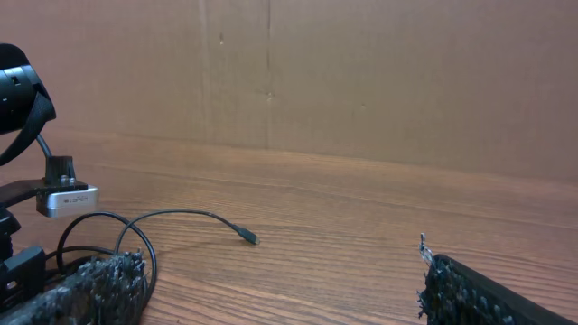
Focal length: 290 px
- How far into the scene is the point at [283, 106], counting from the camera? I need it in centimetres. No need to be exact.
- The point at [283, 106] sits about 61 centimetres away.
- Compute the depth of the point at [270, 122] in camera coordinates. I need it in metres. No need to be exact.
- 0.63 metres or so.
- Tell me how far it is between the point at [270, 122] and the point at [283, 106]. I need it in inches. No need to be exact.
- Roughly 2 inches.
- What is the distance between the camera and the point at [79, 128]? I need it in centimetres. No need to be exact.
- Looks like 74 centimetres.
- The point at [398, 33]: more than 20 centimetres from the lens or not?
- Yes
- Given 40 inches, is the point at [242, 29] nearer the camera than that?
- Yes
